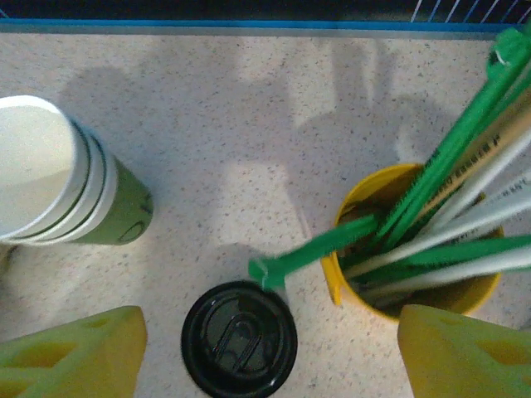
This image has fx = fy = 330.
**If the round black plastic lid at (x=238, y=339) had been mistakenly moved to exactly where the yellow cup at (x=382, y=188) is, which way would it need to go back in the image, right or left? Answer in JSON.**
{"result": "left"}

**Which direction, left or right as seen in the image, should the round black plastic lid at (x=238, y=339) be nudged to get it farther from the yellow cup at (x=382, y=188)? Answer in JSON.**
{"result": "left"}

